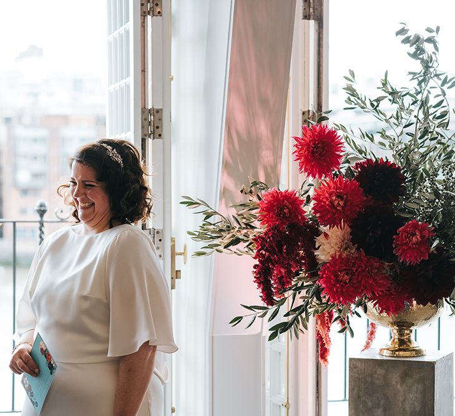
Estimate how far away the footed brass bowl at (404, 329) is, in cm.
299.6
